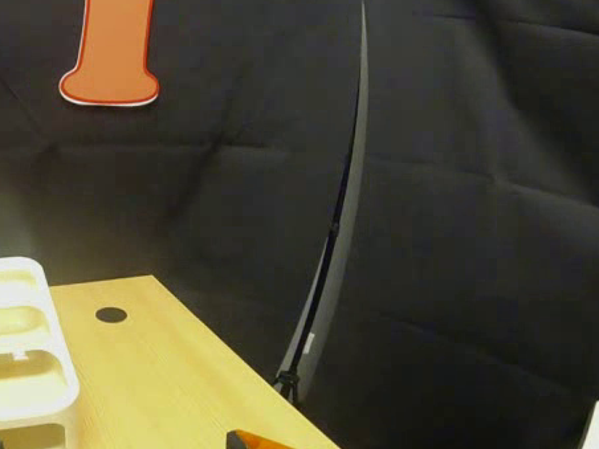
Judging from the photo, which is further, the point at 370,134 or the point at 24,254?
the point at 370,134

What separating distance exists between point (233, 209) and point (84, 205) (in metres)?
0.300

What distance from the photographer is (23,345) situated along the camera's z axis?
11.84 inches

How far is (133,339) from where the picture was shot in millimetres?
570

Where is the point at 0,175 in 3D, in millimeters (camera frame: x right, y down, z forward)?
(-423, -92, 505)

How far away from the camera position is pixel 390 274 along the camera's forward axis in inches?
35.20

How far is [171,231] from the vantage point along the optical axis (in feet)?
2.495

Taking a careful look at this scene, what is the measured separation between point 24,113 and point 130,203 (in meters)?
0.253

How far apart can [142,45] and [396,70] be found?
0.509 m

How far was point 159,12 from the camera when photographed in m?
0.585

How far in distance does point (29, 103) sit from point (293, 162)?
53.1cm

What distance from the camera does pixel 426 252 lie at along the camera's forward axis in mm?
855

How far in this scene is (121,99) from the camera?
0.596 metres

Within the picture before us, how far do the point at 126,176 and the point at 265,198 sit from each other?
0.306 m

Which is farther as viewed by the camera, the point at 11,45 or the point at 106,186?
the point at 106,186

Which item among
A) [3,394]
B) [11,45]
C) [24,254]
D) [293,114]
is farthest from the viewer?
[293,114]

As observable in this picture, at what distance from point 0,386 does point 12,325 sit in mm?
89

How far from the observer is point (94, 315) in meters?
0.605

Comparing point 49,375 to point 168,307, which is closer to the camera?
point 49,375

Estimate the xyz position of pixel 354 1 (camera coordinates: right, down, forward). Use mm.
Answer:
(190, -551, 854)

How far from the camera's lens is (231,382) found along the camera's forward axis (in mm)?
538

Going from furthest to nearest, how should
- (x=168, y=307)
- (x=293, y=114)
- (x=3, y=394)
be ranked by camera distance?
(x=293, y=114)
(x=168, y=307)
(x=3, y=394)

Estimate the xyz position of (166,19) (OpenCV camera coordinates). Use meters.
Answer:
(-0.174, -0.379, 0.599)
